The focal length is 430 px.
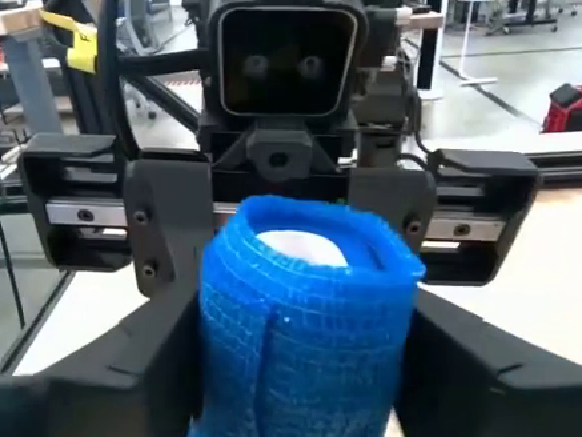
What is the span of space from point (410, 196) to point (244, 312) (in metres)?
0.087

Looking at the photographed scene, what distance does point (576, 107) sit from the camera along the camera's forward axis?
2.194m

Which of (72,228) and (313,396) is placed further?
(72,228)

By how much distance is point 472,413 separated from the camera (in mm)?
68

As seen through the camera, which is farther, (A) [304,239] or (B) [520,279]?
(B) [520,279]

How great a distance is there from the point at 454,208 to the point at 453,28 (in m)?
5.372

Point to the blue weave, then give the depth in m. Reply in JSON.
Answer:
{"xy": [306, 328], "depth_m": 0.072}

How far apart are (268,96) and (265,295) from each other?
99 millimetres

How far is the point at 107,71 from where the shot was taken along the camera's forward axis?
14.4 centimetres

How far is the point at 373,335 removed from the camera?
0.075 meters

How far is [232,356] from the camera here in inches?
3.06

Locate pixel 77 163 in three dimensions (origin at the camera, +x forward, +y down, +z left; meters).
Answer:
(0.149, -0.020, 0.077)

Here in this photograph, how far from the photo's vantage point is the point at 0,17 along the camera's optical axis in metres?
0.980

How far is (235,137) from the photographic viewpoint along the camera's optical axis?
0.162m

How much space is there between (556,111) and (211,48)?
8.513 feet

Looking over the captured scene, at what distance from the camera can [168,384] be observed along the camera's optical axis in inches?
2.74

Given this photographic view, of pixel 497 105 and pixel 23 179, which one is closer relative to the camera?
pixel 23 179

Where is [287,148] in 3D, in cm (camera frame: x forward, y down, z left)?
(15.2, -2.5, 0.2)
